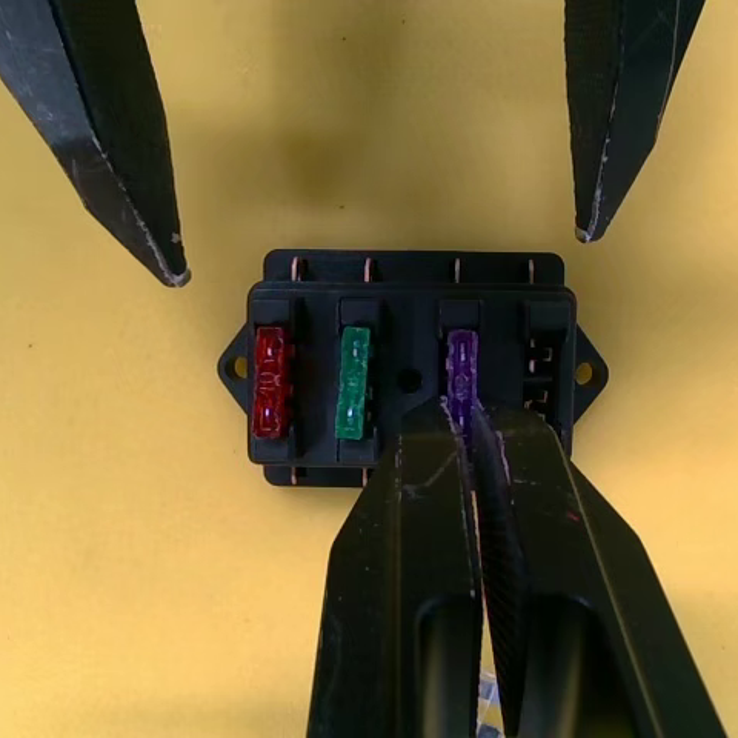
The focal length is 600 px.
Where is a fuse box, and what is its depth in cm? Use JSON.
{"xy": [412, 365], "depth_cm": 12.4}
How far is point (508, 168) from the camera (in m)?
0.14
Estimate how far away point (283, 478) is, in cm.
13.5
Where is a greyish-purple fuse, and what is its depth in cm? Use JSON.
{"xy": [462, 369], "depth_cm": 11.3}
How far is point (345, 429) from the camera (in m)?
0.12
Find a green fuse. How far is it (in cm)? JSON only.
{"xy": [355, 382], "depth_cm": 11.9}
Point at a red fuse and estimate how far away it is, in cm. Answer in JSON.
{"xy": [271, 382], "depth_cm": 11.9}
